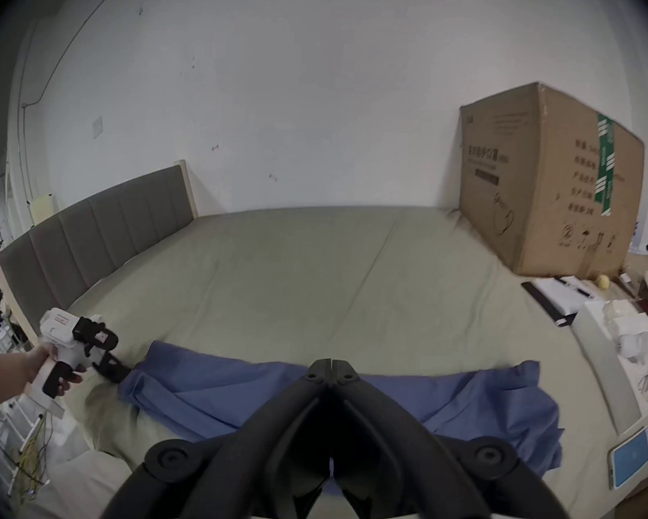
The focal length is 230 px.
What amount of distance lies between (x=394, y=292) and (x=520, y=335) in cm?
27.5

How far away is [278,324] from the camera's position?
41.7 centimetres

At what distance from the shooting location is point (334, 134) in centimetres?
96.6

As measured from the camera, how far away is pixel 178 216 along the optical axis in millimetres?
1162

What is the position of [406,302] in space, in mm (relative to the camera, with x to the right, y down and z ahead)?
(164, 86, 435)

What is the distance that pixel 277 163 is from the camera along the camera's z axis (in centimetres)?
109.2

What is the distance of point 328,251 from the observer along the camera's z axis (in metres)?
0.66

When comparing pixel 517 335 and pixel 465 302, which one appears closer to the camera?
pixel 517 335

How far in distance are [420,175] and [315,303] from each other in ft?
2.75

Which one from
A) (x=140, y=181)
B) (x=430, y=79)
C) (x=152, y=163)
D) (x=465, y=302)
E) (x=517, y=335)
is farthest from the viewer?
(x=152, y=163)

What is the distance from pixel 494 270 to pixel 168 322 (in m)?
0.82

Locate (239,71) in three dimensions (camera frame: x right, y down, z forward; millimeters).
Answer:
(-436, -966, 876)

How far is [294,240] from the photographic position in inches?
30.18

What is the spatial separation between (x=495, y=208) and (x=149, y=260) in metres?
1.30

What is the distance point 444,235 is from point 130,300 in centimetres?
102.6

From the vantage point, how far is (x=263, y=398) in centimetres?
26.1

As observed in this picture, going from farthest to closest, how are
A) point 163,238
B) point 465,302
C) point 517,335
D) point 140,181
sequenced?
point 163,238 → point 140,181 → point 465,302 → point 517,335

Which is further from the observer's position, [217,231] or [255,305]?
[217,231]

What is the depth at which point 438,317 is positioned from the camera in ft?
1.26

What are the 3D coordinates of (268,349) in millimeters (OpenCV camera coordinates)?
(-94, 152, 364)

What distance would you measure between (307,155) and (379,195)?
0.40 metres

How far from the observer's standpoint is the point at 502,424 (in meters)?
0.18

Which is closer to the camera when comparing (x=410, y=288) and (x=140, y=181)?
(x=410, y=288)
